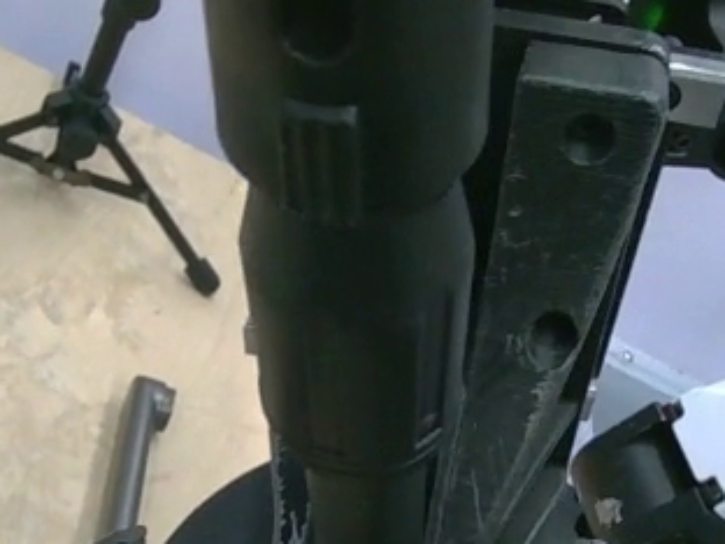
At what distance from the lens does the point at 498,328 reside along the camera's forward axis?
0.160 m

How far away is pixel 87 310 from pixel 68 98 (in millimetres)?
116

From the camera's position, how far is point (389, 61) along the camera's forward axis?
0.084 m

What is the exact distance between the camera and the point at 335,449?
119mm

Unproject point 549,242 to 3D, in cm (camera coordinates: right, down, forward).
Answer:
(2.9, -0.4, 15.7)

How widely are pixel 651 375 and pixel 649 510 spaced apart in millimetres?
351

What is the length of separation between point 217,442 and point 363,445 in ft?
1.419

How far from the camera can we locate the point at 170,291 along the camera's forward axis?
0.602 meters

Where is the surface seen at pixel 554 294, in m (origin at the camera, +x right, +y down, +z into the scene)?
(0.031, 0.004, 0.158)

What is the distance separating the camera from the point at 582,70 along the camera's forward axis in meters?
0.150

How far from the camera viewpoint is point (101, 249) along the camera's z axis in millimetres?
599

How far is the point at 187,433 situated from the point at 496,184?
0.395 m

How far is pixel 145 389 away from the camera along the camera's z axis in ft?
1.672

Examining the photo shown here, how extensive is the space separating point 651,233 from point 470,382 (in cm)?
62.5

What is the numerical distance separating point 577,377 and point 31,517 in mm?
347

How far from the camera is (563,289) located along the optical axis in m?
0.158

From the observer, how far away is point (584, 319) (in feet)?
0.522

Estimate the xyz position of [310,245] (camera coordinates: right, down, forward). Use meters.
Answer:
(-0.005, -0.002, 0.096)
